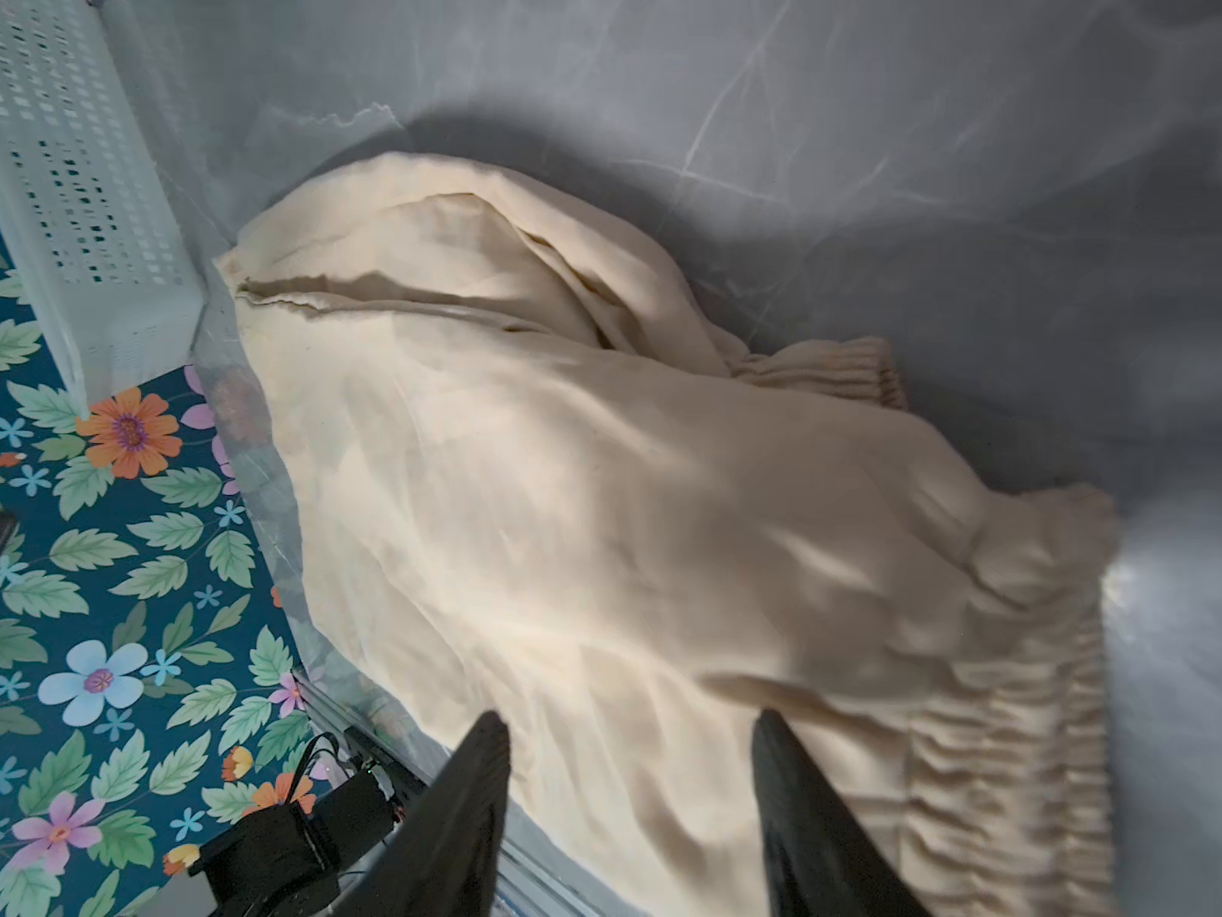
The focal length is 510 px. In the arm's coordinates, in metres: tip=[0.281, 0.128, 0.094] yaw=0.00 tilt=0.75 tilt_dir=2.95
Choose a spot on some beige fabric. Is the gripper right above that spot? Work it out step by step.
Beige fabric: pixel (628, 542)
Going straight down, the gripper lands at: (690, 665)
Offset right in the image ≈ -0.020 m
Offset up in the image ≈ 0.019 m
Image right, in the arm's axes = (cos(yaw), sin(yaw)) = (cos(0.00), sin(0.00)) = (1.000, 0.000)
Image up, in the arm's axes = (-sin(yaw), cos(yaw)) = (0.000, 1.000)
Move = offset right × image right + offset up × image up = -0.020 × (1.000, 0.000) + 0.019 × (0.000, 1.000) = (-0.020, 0.019) m
Target = tip + move = (0.281, 0.128) + (-0.020, 0.019) = (0.261, 0.147) m
Length of the move = √((-0.020)² + 0.019²) = 0.028 m
Lined up (within 0.02 m)? 0.028 ≥ 0.02, so no
